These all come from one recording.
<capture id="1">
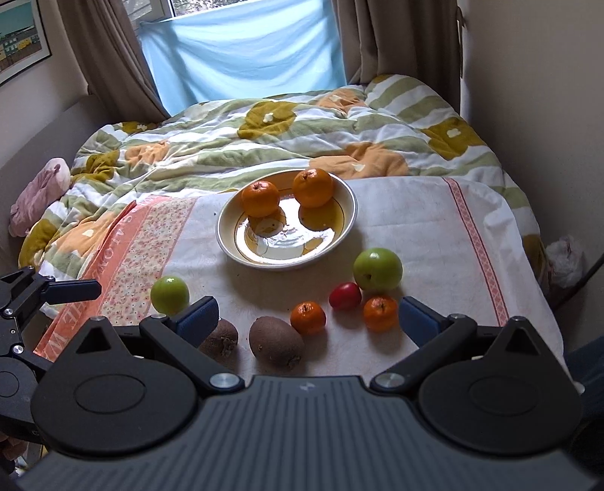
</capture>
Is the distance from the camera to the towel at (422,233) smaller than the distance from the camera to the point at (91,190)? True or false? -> True.
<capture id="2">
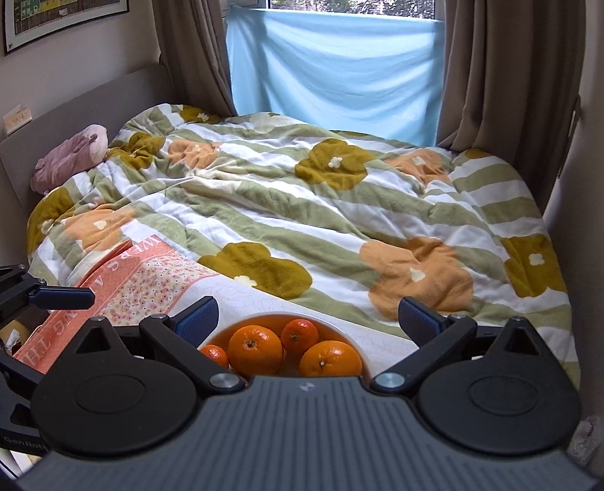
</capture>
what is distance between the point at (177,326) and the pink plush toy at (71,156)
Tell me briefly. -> 1203 mm or so.
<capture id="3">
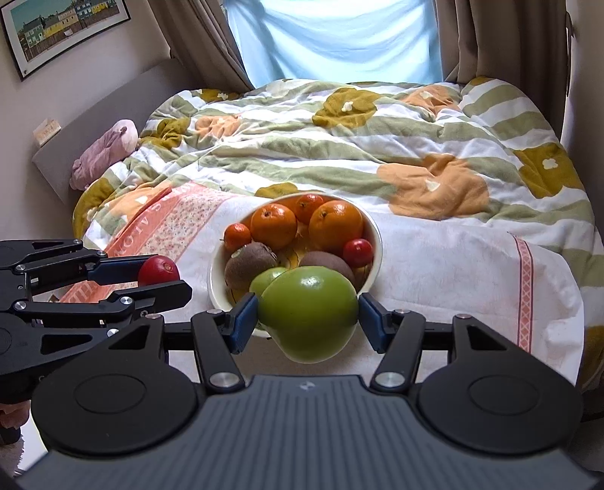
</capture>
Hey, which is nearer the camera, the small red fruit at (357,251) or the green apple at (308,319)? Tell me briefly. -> Should be the green apple.
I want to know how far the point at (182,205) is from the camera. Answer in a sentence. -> The depth is 497 mm.
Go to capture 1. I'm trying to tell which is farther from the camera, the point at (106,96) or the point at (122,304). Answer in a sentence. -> The point at (106,96) is the farther one.
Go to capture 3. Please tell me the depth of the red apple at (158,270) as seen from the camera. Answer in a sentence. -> It's roughly 157 mm from the lens.
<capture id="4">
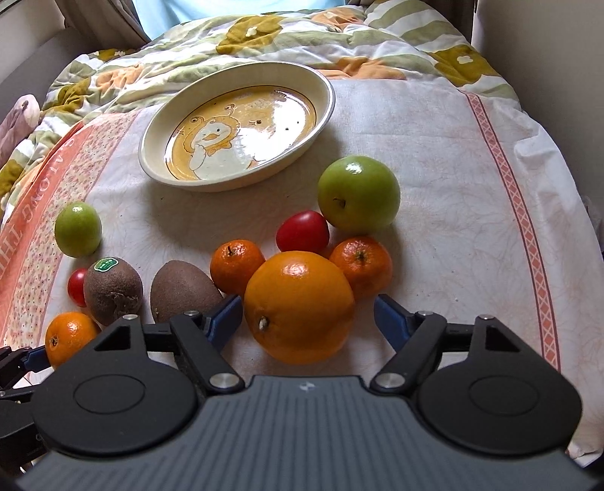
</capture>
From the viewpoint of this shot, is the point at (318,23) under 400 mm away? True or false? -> False.
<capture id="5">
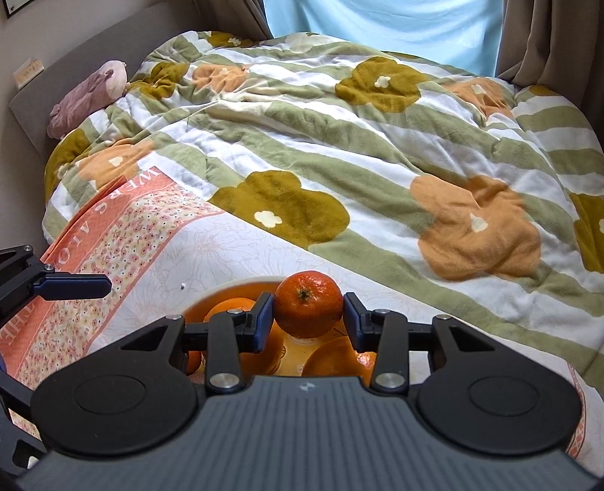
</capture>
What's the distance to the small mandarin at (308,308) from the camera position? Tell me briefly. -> Around 125 mm.
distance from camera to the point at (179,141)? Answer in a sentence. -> Its depth is about 761 mm.
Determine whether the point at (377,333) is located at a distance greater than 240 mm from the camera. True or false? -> False.
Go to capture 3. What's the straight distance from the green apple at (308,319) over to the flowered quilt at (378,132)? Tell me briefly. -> Approximately 766 mm.
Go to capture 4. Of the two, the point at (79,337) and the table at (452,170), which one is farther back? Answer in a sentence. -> The farther one is the table at (452,170).
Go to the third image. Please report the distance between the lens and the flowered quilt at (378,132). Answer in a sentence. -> It's 778 mm away.
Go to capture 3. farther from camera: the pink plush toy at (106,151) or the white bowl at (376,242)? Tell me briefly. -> Looks like the pink plush toy.
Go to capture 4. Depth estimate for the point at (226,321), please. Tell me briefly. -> 113 mm.
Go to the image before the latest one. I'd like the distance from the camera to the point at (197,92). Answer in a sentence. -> It's roughly 294 mm from the lens.
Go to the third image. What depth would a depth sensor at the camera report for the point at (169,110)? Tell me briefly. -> Around 1279 mm.
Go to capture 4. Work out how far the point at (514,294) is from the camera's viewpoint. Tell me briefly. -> Estimated at 159 mm.
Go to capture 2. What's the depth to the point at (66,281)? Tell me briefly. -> 618 mm, roughly.
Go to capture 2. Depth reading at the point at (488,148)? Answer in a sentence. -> The point at (488,148) sits about 884 mm away.
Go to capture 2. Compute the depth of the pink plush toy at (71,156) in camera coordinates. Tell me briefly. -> Somewhere near 818 mm.
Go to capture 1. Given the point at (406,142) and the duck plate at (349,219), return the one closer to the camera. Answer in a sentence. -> That would be the duck plate at (349,219).
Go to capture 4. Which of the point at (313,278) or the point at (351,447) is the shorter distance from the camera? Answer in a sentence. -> The point at (351,447) is in front.
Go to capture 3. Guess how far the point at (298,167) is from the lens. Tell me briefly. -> About 821 mm from the camera.
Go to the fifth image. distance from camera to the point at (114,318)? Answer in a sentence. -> I'd estimate 235 mm.
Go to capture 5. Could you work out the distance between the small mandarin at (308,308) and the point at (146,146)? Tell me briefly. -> Estimated: 861 mm.
